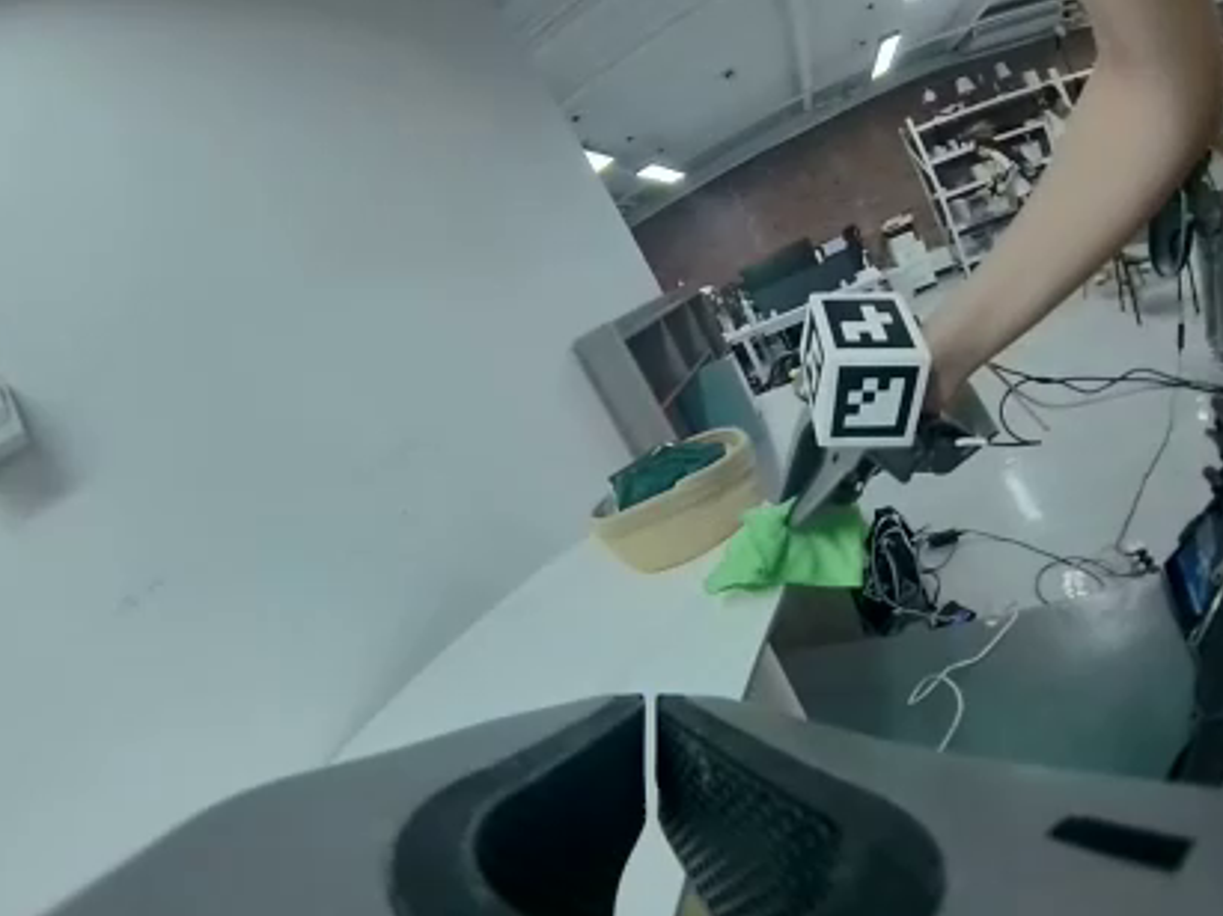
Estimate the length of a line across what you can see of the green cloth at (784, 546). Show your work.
Real size ≈ 7.4 cm
Opposite edges: (783, 504), (786, 584)
Size in the image = √((786 - 783)² + (584 - 504)²) = 80 px
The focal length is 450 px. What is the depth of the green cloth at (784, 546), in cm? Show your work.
Distance from the camera = focal length · real size / size in the image = 450 · 7.4 / 80 = 41.6 cm
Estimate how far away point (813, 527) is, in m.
0.394
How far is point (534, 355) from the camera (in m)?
1.056
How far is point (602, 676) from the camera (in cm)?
40.5
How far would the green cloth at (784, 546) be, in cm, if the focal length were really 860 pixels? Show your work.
Distance from the camera = focal length · real size / size in the image = 860 · 7.4 / 80 = 79.5 cm
